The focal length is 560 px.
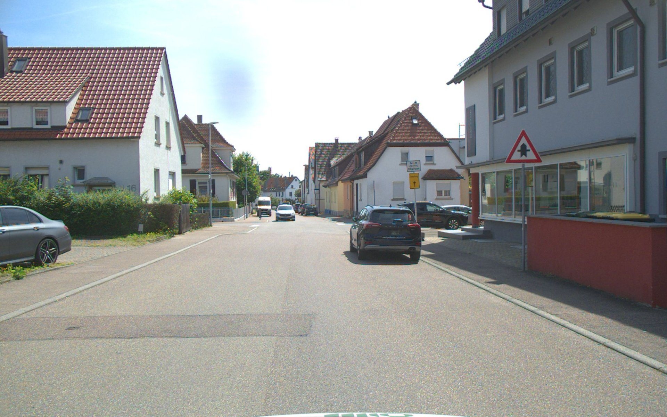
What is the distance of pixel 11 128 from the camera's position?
2629cm

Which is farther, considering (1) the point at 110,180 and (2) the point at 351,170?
(2) the point at 351,170

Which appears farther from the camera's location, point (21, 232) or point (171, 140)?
point (171, 140)

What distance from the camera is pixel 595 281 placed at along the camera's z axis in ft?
32.6

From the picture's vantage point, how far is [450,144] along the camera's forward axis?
171 feet

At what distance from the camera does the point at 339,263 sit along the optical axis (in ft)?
48.5

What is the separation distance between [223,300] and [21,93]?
23341 millimetres

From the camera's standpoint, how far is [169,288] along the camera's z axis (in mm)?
10548

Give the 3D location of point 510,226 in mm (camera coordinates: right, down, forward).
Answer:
(6303, 742, 20599)

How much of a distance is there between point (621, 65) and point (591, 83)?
43.5 inches

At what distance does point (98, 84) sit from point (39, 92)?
2747mm

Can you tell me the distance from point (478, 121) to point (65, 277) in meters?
16.9

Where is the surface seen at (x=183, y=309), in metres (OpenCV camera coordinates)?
(-2.32, 1.49, 8.37)

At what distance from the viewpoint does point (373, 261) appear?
610 inches

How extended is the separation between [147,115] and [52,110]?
4.27 m

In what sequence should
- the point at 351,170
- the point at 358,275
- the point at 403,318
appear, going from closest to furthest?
the point at 403,318 < the point at 358,275 < the point at 351,170

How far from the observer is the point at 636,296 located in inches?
344

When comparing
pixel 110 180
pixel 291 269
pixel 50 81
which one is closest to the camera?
pixel 291 269

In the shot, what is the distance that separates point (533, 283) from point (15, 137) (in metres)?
24.6

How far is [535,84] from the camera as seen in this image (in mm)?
18402

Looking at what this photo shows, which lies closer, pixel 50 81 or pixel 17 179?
pixel 17 179

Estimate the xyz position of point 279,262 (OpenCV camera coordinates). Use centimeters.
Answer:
(-160, 148, 1512)

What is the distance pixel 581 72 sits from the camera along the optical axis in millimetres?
15917
